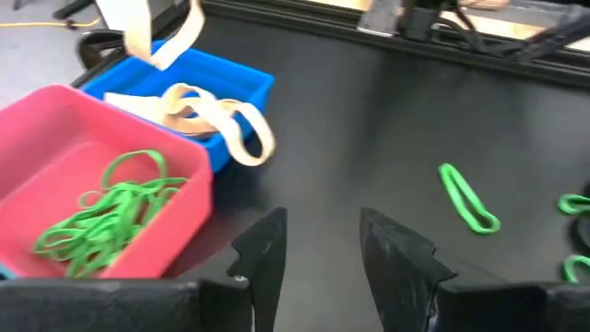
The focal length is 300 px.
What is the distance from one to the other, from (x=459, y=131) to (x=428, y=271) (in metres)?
0.330

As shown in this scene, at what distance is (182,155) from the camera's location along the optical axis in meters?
0.245

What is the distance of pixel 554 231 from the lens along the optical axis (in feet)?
0.878

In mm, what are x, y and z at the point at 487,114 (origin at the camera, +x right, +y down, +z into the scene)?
(232, -66, 363)

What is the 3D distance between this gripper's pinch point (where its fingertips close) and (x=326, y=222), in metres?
0.159

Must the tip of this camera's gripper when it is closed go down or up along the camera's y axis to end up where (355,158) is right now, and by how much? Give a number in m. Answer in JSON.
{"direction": "up", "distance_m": 0.030}

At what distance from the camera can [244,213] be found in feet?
0.879

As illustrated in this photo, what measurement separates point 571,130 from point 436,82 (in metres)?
0.163

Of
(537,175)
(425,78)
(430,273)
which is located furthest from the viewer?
(425,78)

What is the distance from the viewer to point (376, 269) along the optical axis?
8.8 centimetres

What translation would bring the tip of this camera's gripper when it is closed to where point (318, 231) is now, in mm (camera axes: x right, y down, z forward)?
(8, 36, 150)

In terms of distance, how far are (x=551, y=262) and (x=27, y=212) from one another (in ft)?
1.480

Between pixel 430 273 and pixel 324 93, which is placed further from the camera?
pixel 324 93

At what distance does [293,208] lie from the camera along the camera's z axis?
10.73 inches

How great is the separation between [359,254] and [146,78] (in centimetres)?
29.3

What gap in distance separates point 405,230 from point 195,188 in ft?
0.556

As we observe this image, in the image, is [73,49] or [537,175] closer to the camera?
[537,175]

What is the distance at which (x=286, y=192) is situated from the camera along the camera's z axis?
284 mm

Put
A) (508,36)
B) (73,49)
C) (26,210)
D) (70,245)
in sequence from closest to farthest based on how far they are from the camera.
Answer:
(70,245)
(26,210)
(508,36)
(73,49)

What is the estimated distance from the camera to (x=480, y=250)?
0.832 ft

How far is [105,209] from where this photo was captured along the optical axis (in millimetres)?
261

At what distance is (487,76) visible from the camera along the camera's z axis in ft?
1.352

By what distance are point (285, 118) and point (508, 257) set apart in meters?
0.254

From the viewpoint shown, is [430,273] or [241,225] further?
[241,225]

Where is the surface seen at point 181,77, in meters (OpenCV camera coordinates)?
(-0.139, -0.109, 0.355)

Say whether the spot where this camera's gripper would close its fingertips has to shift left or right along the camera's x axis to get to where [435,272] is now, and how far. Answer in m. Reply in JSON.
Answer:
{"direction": "right", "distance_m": 0.018}

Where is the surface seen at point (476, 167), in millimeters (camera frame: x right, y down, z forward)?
(187, -2, 311)
